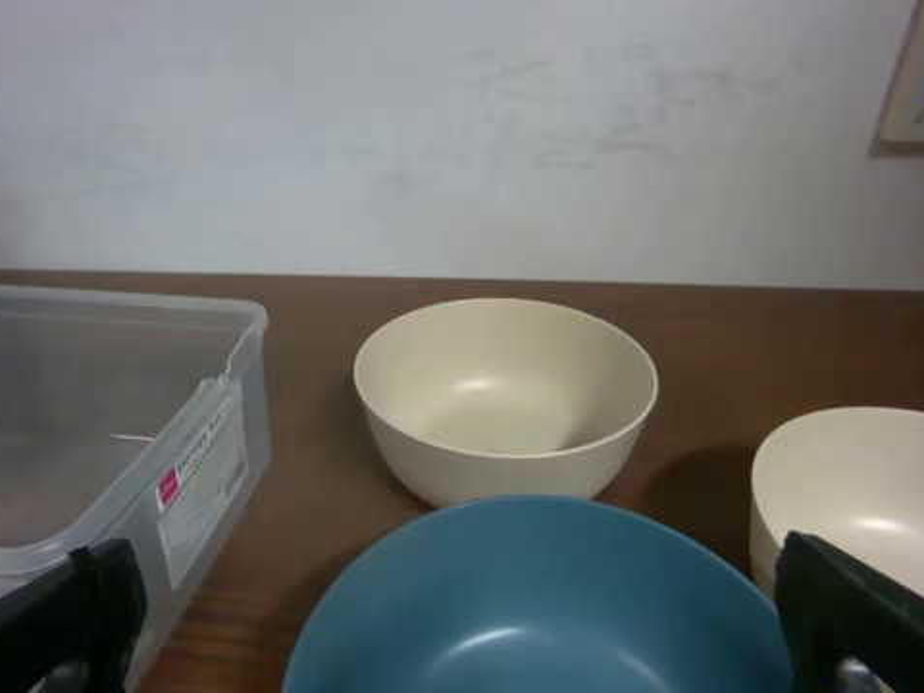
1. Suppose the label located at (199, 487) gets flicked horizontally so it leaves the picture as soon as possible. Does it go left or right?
Left
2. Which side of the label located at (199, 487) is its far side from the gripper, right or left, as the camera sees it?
Left
